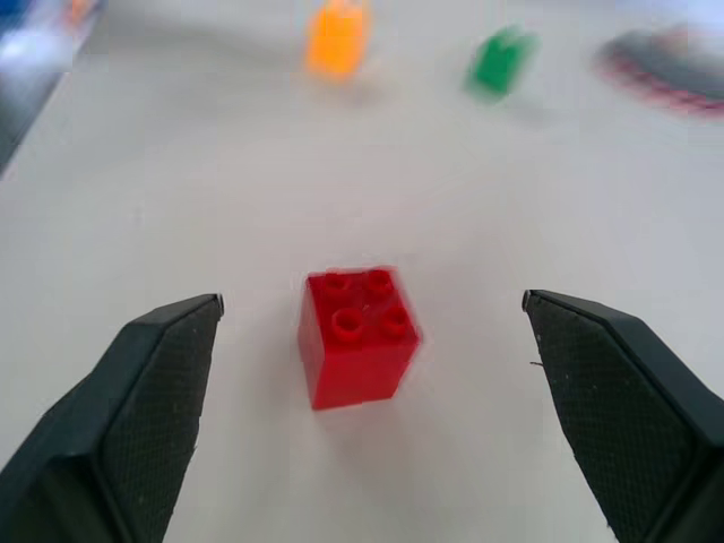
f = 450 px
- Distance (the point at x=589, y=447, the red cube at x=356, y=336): 7.2 cm
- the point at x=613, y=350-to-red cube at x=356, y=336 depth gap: 6.5 cm
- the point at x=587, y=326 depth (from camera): 7.9 cm
